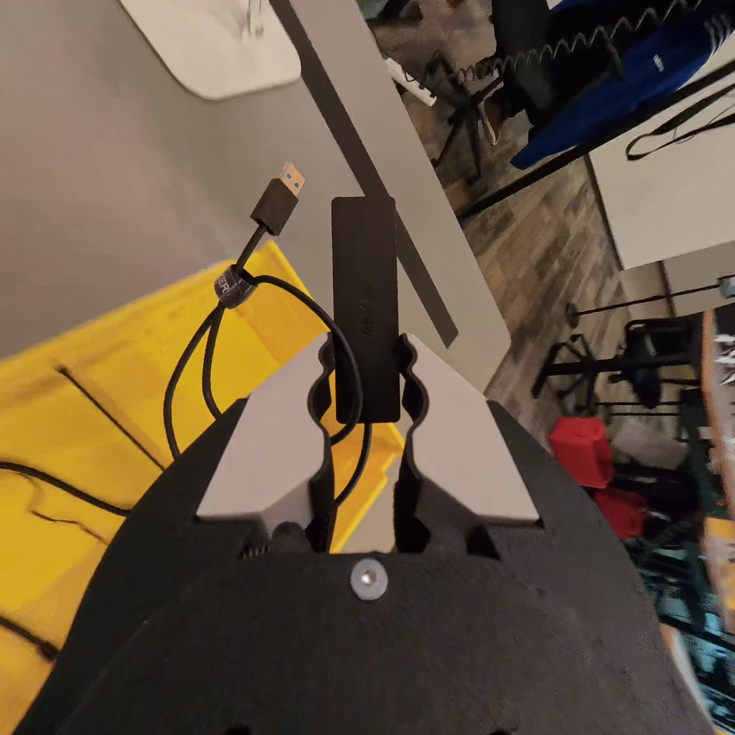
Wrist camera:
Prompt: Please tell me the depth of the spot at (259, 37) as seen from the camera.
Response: 34.3 cm

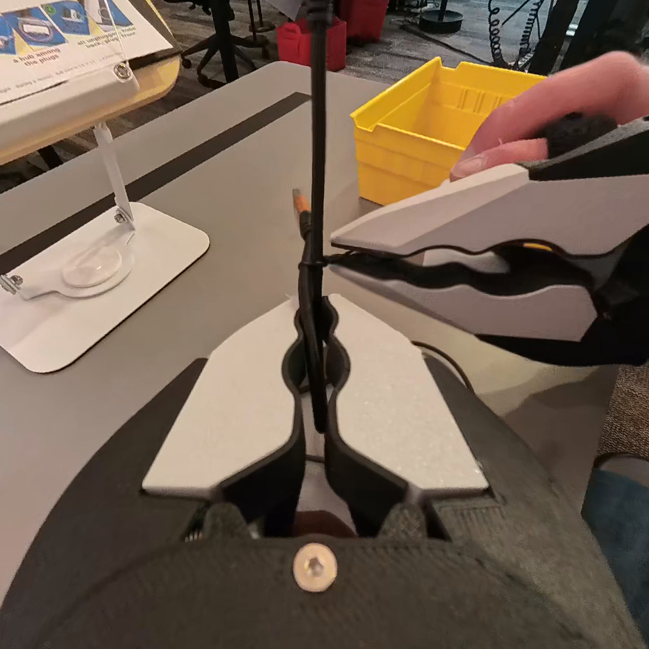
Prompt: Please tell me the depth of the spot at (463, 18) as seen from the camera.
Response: 328.5 cm

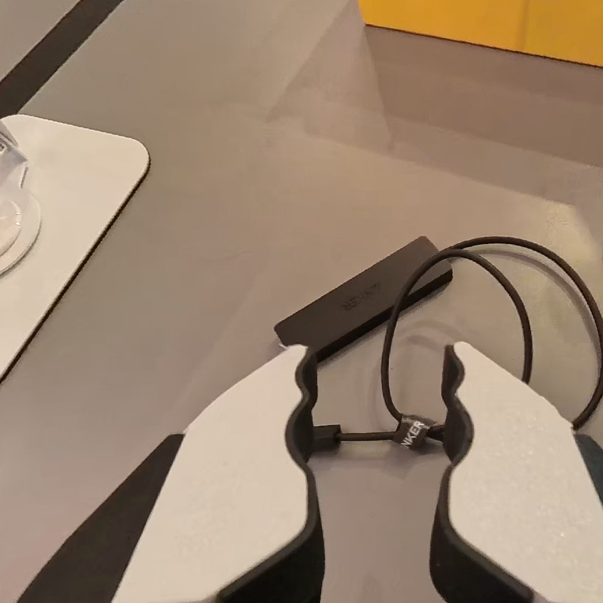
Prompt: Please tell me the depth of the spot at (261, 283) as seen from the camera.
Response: 30.2 cm

